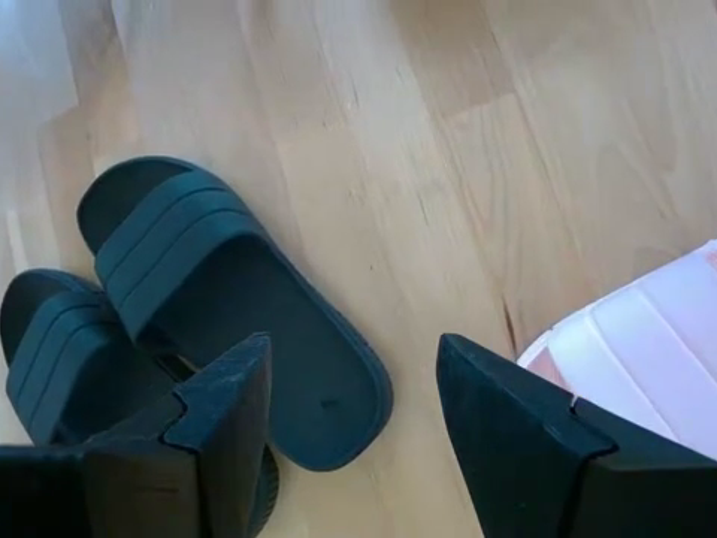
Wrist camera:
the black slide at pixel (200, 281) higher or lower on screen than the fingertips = higher
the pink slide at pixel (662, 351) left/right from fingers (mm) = right 135
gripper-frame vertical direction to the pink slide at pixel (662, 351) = down
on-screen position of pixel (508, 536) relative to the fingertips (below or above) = below
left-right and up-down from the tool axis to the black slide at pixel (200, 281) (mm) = left 66, down 38
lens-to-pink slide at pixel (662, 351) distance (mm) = 194
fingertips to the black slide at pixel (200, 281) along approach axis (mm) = 147
